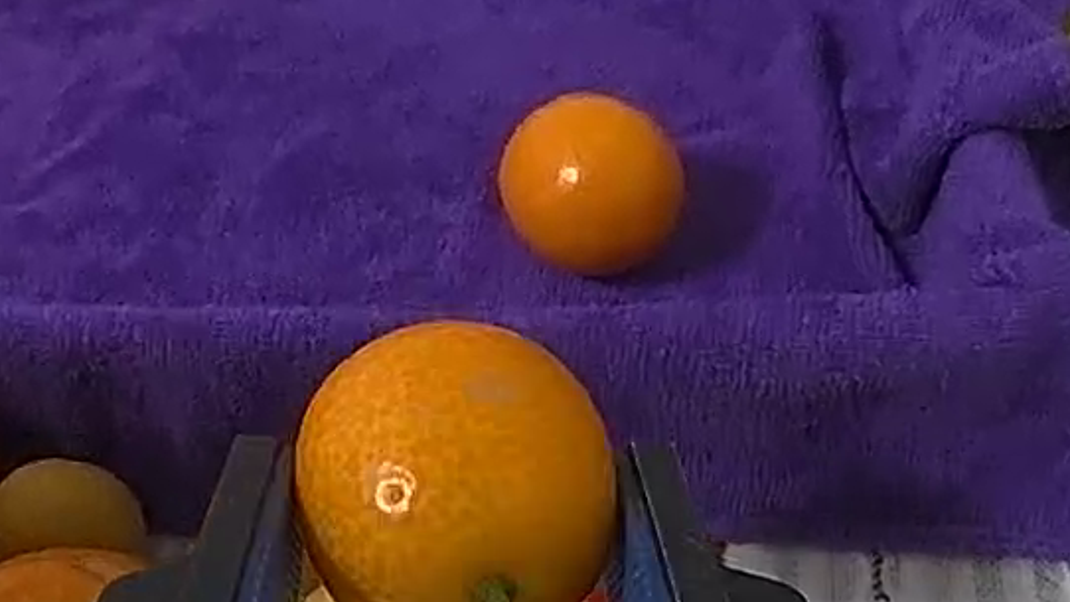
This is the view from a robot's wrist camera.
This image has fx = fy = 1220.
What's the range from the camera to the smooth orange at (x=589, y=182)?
Looks like 0.209m.

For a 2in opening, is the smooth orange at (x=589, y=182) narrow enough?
yes

